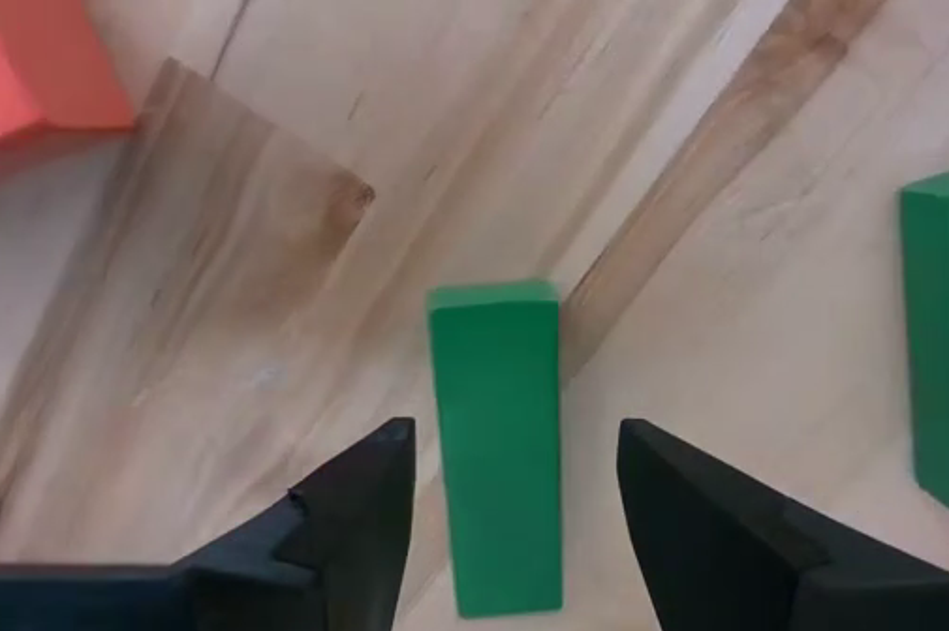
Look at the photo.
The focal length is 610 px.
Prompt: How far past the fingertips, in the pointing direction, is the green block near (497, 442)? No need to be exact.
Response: Only counting the approach direction, the green block near (497, 442) is forward of the fingertip plane by 0.01 meters.

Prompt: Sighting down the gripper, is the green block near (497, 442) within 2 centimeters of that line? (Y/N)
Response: Y

